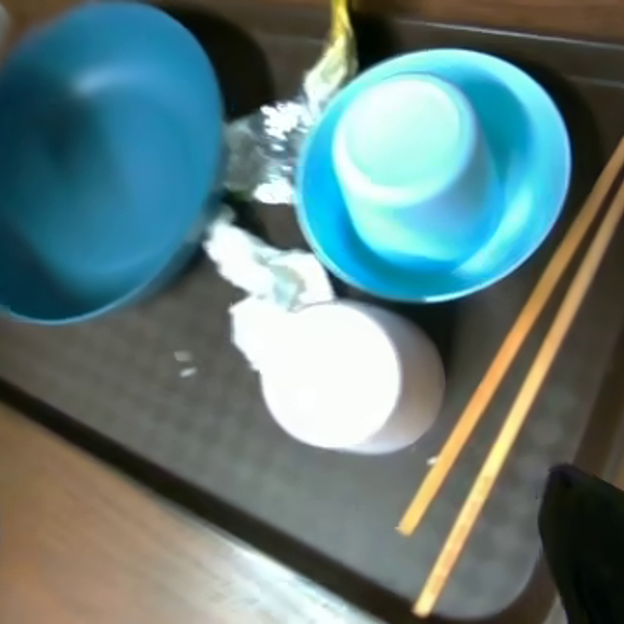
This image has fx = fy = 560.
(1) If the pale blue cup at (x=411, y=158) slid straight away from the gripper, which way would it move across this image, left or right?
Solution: right
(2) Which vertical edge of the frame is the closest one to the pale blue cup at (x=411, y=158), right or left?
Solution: right
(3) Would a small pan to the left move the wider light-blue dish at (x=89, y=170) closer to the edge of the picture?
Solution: no
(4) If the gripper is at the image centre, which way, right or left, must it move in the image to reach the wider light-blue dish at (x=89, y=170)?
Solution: left
